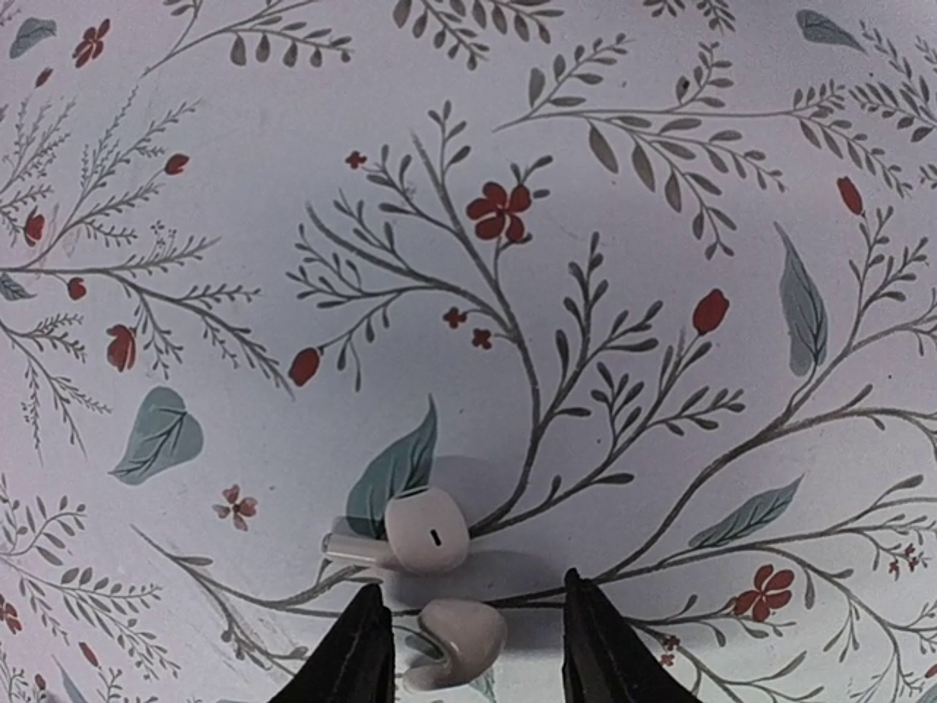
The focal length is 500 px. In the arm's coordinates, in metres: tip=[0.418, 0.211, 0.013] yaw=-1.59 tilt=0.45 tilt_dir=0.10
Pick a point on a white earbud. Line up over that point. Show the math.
White earbud: pixel (425, 523)
Going straight down, the gripper lands at: (476, 604)
Gap right in the picture: about -0.008 m
Gap up in the picture: about 0.020 m
Picture right, in the arm's axes = (cos(yaw), sin(yaw)) = (cos(-1.59), sin(-1.59)) = (-0.019, -1.000)
Picture up, in the arm's axes = (-sin(yaw), cos(yaw)) = (1.000, -0.019)
Move = gap right * picture right + gap up * picture up = -0.008 * (-0.019, -1.000) + 0.020 * (1.000, -0.019) = (0.020, 0.008) m
Target = tip + move = (0.418, 0.211) + (0.020, 0.008) = (0.438, 0.219) m
Distance to move = sqrt(0.020^2 + 0.008^2) = 0.022 m
Lined up to begin with (within 0.02 m)? 0.022 >= 0.02, so no
